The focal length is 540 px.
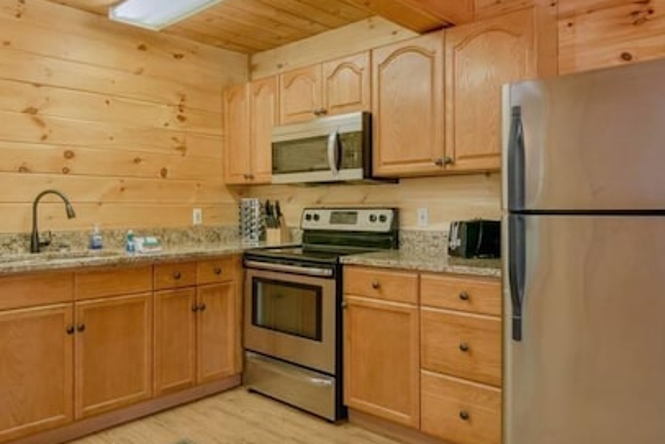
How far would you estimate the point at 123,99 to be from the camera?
336 centimetres

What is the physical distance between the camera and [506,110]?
2209 mm

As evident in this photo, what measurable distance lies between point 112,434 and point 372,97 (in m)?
2.36

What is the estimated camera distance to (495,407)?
2491mm

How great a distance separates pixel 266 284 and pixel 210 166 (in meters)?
1.16

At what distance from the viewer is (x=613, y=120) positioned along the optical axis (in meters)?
1.99

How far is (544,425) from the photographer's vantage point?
2.17 m

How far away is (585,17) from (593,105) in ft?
3.32

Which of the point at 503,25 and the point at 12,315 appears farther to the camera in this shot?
the point at 503,25

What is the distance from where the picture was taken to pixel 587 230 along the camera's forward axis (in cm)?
204

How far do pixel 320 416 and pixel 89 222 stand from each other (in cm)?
181

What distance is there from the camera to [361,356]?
114 inches

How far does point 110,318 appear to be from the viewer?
2.70m

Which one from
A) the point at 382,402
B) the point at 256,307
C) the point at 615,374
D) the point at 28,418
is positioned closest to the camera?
the point at 615,374

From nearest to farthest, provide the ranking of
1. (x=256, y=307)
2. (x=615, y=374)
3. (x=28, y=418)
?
(x=615, y=374)
(x=28, y=418)
(x=256, y=307)

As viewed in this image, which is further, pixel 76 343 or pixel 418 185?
pixel 418 185

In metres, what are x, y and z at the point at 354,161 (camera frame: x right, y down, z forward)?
(0.12, -0.36, 3.22)

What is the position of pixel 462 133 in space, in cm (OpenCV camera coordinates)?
(65, -46, 286)

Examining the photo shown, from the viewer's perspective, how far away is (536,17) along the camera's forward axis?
8.71 feet

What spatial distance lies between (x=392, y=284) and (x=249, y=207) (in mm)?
1671

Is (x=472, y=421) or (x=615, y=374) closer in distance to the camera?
(x=615, y=374)

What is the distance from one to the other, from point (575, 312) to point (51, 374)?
2290 mm

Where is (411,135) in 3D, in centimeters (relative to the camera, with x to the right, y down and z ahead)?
(43, -48, 305)
